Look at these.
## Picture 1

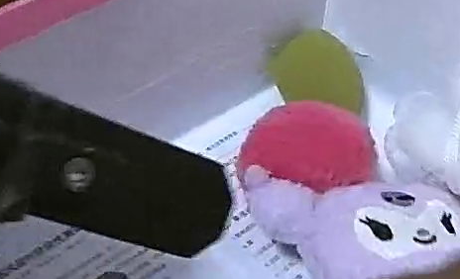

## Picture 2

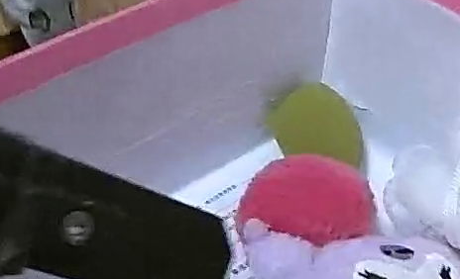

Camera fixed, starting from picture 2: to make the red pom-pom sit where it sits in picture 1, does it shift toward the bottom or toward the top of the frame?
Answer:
toward the top
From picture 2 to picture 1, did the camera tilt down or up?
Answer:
down
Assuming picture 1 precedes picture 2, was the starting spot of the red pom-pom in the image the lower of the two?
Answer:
no
